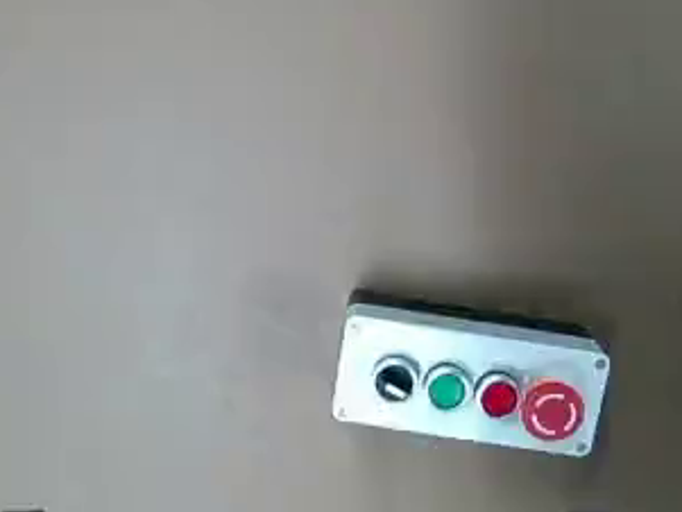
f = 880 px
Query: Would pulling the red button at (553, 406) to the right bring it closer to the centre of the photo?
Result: no
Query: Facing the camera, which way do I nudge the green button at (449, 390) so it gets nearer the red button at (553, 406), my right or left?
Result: left
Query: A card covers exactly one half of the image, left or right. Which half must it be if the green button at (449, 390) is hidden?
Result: right
